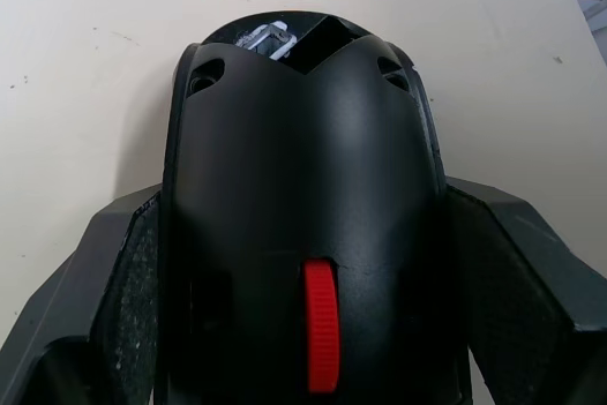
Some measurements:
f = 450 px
End to end, the red wheel near 320,339 spans about 0.020m.
The camera is separated from the red wheel near 320,339 by 0.067m.
